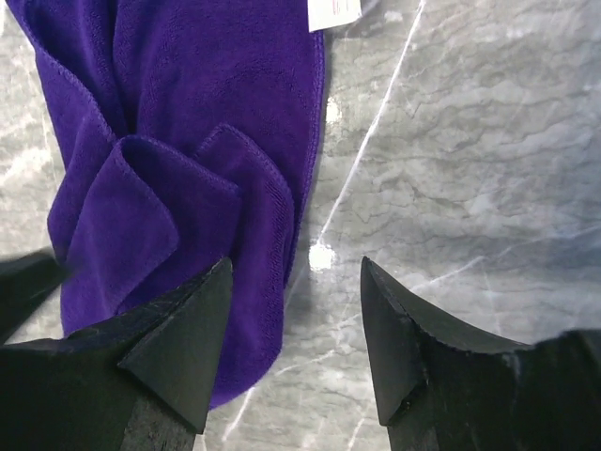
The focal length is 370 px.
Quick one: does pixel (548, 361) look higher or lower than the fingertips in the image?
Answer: lower
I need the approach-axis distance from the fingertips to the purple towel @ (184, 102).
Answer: 11.4 centimeters
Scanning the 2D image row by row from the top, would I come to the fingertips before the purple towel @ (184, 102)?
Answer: no
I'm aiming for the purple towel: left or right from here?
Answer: left
